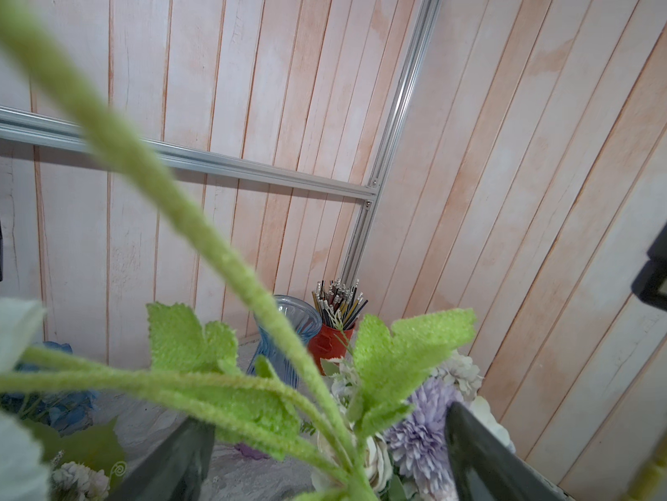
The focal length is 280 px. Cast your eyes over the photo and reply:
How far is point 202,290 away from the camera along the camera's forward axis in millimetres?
575

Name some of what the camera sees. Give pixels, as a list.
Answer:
- lilac bloom (424, 425)
- blue vase (302, 318)

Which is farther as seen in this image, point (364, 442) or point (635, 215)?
point (635, 215)

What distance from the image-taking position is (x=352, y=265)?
904 millimetres

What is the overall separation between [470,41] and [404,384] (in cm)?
83.9

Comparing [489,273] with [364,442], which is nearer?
[364,442]

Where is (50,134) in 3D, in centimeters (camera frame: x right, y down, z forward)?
(-33.1, -12.7, 32.2)

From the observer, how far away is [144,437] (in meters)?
0.405

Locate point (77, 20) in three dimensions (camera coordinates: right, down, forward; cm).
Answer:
(-30.9, -26.0, 33.8)

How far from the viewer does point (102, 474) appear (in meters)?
0.305

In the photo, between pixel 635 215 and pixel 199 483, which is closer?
pixel 199 483

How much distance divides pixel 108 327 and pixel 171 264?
0.450ft

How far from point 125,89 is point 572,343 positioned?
2.945 feet

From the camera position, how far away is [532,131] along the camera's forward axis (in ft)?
2.034

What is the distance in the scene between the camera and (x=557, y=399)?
23.67 inches

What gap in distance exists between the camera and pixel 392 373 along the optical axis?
0.316 feet

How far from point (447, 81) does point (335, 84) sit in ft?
0.984

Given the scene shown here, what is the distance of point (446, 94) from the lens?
2.389 ft
